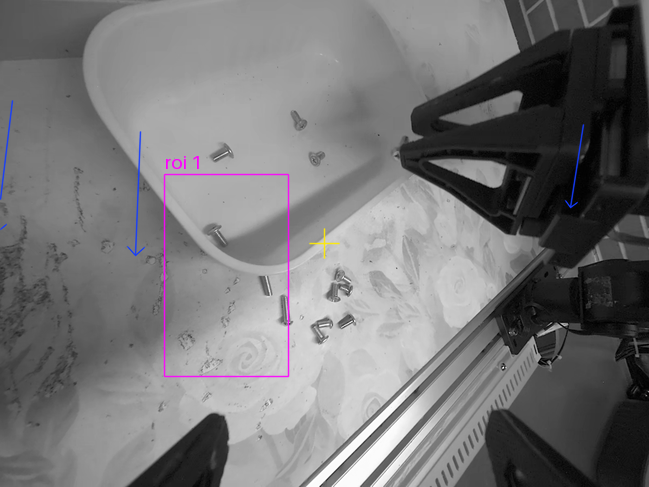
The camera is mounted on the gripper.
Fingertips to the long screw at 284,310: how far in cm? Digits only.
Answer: 15.5
